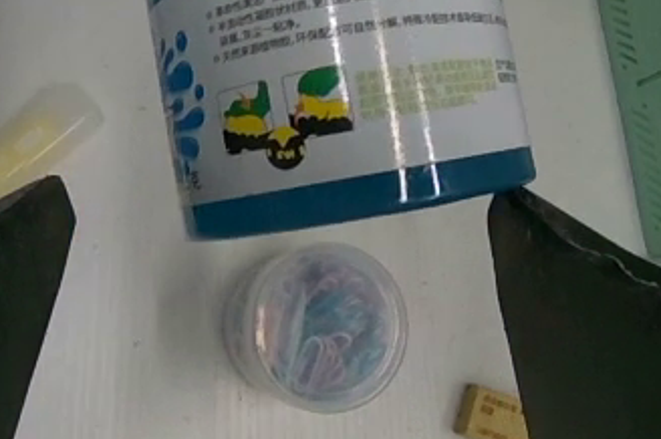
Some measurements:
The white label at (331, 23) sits 4.4 centimetres from the gripper's fingertips.
